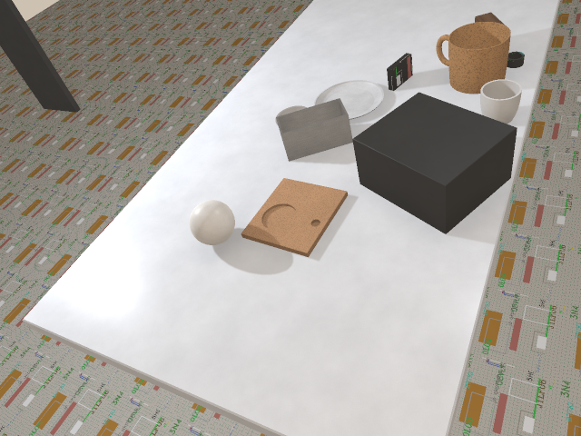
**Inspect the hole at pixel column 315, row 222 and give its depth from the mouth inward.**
0.2 inches

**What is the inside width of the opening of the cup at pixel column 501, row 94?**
2.1 inches

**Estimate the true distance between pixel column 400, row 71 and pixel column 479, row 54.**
5.9 inches

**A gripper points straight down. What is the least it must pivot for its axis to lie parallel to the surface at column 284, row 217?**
90 degrees

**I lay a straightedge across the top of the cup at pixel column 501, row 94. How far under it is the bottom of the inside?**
1.9 inches

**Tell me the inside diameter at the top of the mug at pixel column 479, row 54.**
3.7 inches

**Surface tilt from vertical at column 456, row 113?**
90 degrees

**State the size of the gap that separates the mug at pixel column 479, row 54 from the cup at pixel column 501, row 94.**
1.8 inches

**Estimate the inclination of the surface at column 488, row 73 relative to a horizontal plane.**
88 degrees

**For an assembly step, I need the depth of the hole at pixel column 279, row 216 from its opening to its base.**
0.2 inches

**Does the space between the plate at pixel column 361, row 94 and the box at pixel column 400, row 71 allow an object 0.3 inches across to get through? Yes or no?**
yes

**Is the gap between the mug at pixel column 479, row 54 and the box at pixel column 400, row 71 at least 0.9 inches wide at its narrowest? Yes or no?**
yes

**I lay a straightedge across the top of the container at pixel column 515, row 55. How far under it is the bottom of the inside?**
0.5 inches

